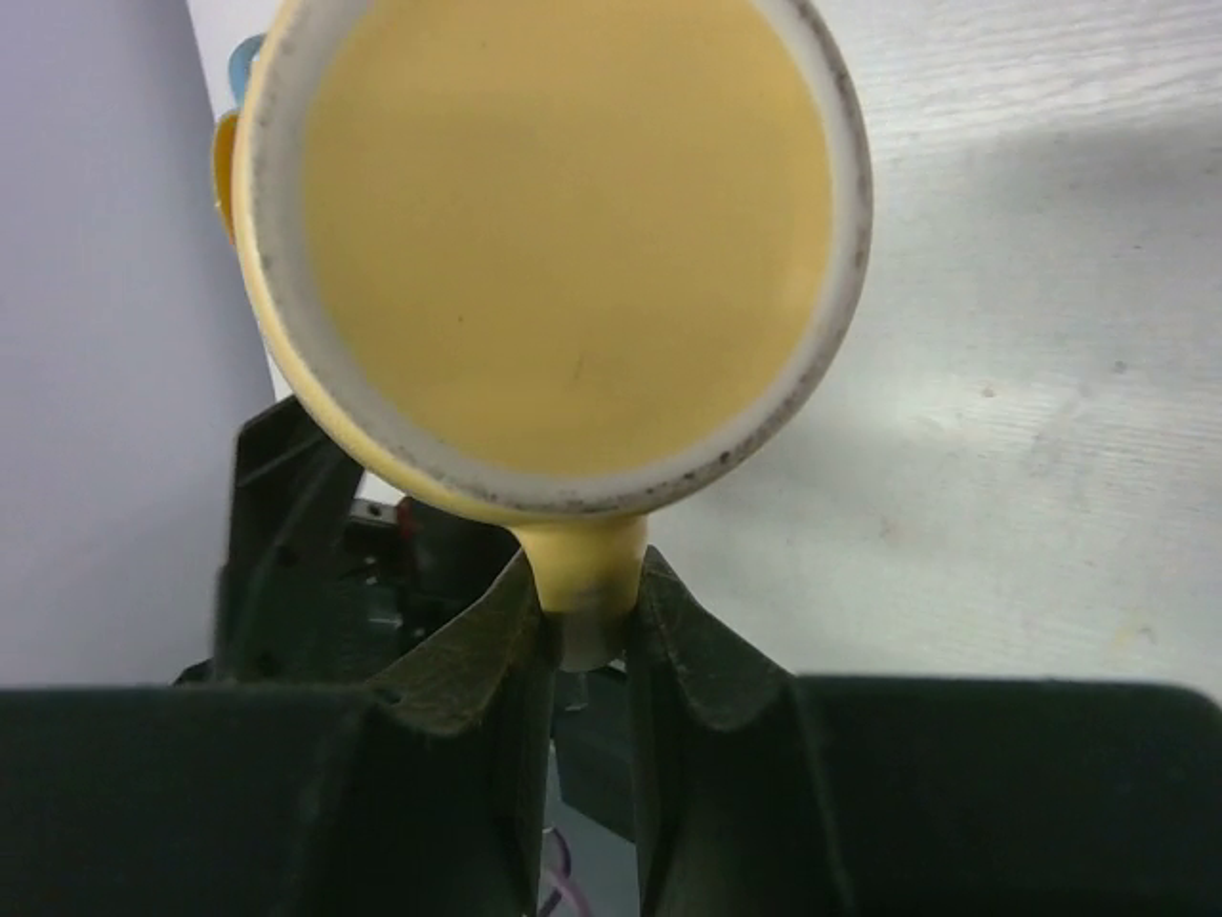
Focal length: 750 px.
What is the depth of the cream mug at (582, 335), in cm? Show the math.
Actual size ≈ 6.6 cm
Edge pixels: (264, 335), (842, 335)
Size in pixels = 842 - 264 = 578 px
Distance from the camera = focal length · actual size / size in pixels = 750 · 6.6 / 578 = 8.6 cm
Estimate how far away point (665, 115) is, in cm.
8.5
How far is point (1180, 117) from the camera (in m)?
0.227
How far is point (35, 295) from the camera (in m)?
0.592
